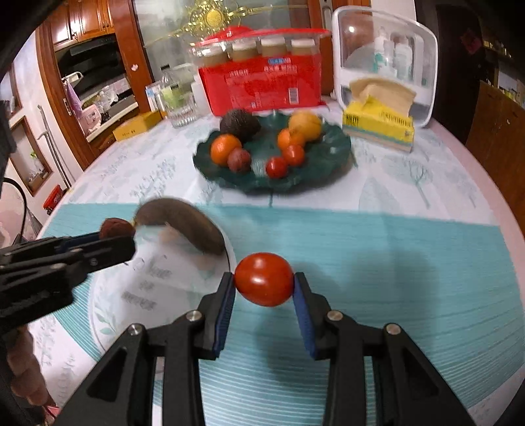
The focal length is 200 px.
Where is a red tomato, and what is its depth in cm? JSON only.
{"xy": [264, 279], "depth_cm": 10.6}
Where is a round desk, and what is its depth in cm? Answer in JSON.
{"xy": [427, 183], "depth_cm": 22.0}
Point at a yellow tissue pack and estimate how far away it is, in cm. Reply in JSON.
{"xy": [377, 128], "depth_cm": 27.5}
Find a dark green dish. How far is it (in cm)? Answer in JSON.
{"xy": [328, 157], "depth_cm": 25.4}
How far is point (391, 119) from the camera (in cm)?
25.5
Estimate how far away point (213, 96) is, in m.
0.410
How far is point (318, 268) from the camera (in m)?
0.171
